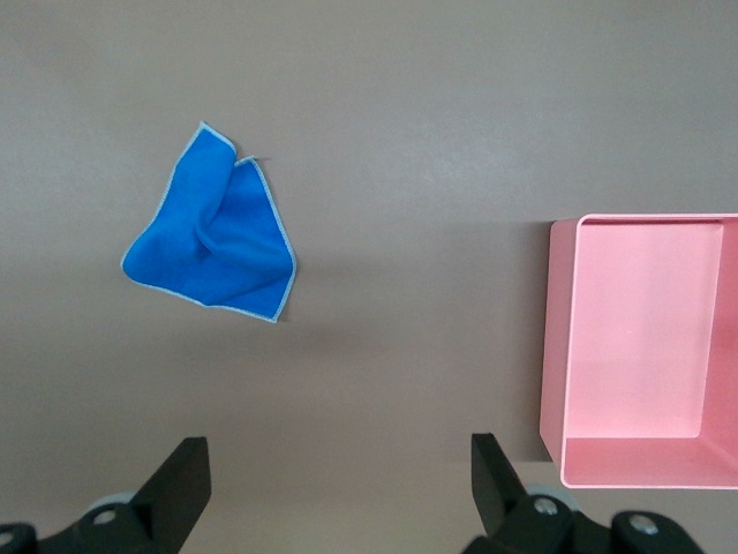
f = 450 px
I need the width of the blue cloth.
A) 0.101m
B) 0.383m
C) 0.197m
D) 0.746m
-> C) 0.197m
Work out how far the blue cloth is from the camera's viewpoint.
A) 0.305m
B) 0.558m
C) 1.871m
D) 1.022m
-> B) 0.558m
distance from camera to the pink bin?
A) 1.128m
B) 0.605m
-> B) 0.605m
